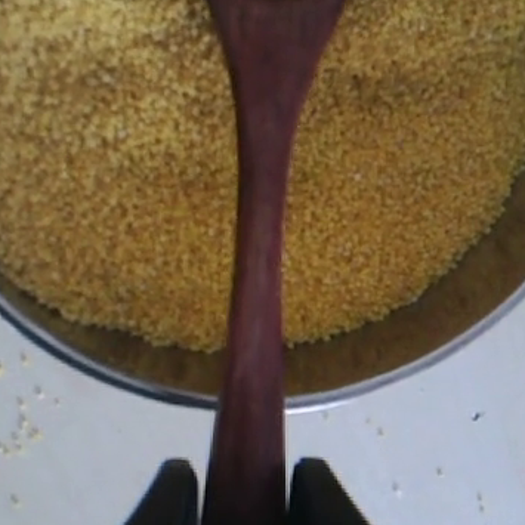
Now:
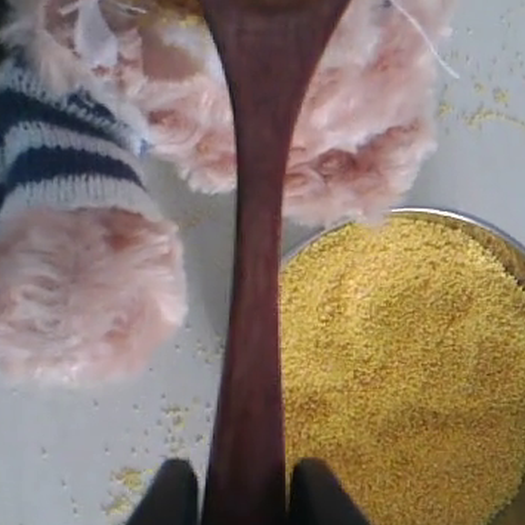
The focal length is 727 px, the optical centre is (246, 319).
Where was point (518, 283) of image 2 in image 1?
out of view
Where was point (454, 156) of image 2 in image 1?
out of view
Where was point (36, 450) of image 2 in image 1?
out of view
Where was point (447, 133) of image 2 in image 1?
out of view
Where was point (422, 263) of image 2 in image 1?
out of view
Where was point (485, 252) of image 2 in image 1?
out of view
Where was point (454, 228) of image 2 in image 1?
out of view
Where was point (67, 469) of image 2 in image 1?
out of view
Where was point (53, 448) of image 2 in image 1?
out of view
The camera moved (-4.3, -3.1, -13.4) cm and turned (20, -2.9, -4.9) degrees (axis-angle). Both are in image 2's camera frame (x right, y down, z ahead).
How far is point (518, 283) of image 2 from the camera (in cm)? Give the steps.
Match in image 1: out of view, so can't triangulate
Estimated depth ~ 29.1 cm
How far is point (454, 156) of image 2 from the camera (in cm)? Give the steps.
Match in image 1: out of view, so can't triangulate
Estimated depth ~ 34.1 cm
